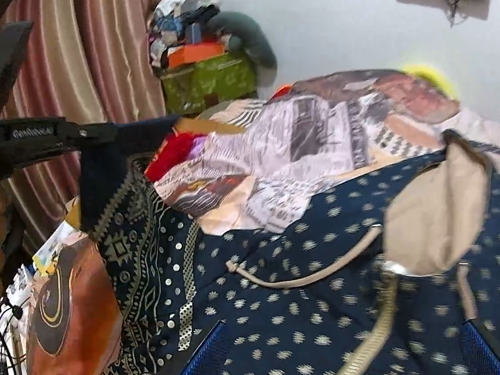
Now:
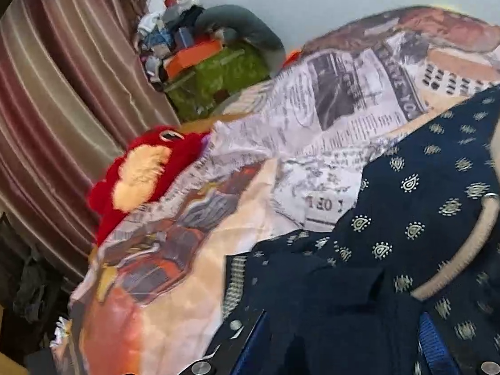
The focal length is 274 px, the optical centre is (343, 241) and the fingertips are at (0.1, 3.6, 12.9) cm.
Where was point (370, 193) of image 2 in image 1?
[310, 213]
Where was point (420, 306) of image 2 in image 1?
[321, 280]
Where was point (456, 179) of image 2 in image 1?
[360, 214]
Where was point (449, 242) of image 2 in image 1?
[346, 246]
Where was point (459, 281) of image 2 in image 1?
[350, 271]
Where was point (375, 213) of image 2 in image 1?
[310, 224]
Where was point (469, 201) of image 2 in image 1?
[363, 227]
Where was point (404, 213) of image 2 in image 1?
[326, 227]
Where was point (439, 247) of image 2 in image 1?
[340, 249]
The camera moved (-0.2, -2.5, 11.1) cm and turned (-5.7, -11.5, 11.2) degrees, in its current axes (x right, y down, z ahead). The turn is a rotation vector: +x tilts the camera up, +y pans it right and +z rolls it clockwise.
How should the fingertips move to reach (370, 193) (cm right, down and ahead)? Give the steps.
In image 1: (310, 213)
Lens distortion: small
Corrected for the turn = (310, 213) rotated by (5.7, 11.5, -11.2) degrees = (357, 187)
Shift in x = 357 − 370 = -13 px
Pixels from centre = 357 − 343 = 14 px
Depth = (focal length × move right − pixels from centre × move ahead) / shift = (274 × (-0.2) − 14 × 11.1) / (-13) = (-54.8 − 155.4) / (-13) = -210.2 / (-13) = 16.2 cm
Right of the camera = (x − centre x) × depth / focal length = (370 − 343) × 16.2 / 274 = 1.6 cm
Down from the camera = (y − centre y) × depth / focal length = (193 − 241) × 16.2 / 274 = -2.8 cm
From the fingertips = (right, down, depth) − fingertips = (1.6, -2.8, 16.2) − (0.1, 3.6, 12.9) = (1.5, -6.4, 3.3) cm
Between the fingers? no
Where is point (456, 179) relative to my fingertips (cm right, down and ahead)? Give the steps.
In image 1: (360, 214)
Lens distortion: too large to triangulate
Depth by eye ≈ 13.5 cm
Right of the camera ≈ 6.0 cm
Down from the camera ≈ -3.3 cm
From the fingertips = (right, down, depth) − fingertips = (6.0, -3.3, 13.5) − (0.1, 3.6, 12.9) = (5.9, -6.9, 0.6) cm
Between the fingers? no
